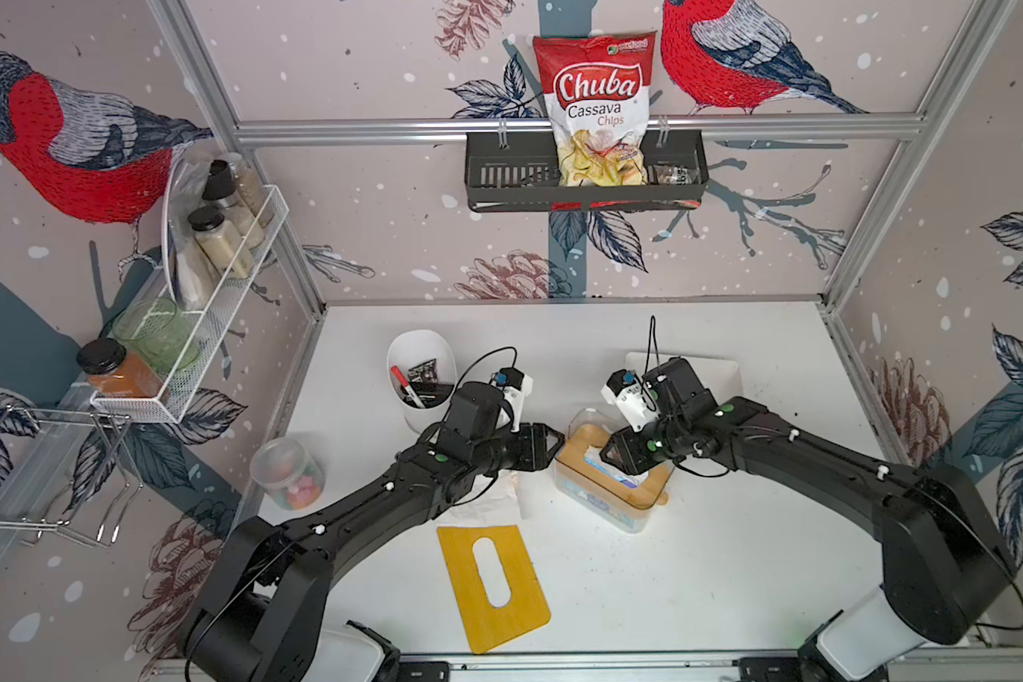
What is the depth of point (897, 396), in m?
1.066
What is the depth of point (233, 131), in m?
0.929
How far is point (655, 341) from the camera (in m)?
0.735
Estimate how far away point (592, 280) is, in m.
1.260
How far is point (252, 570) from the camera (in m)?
0.476
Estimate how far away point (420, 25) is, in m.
0.853
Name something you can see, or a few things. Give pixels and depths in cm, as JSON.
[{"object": "yellow tissue box lid", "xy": [485, 625], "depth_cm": 80.2}, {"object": "clear plastic tissue box", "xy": [583, 494], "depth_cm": 90.1}, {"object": "white tissue paper pack", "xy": [496, 503], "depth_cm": 85.4}, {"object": "chrome wire rack", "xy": [41, 471], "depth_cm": 57.0}, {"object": "white oval cup holder", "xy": [423, 367], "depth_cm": 98.7}, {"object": "orange spice jar black lid", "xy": [113, 370], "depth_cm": 60.5}]
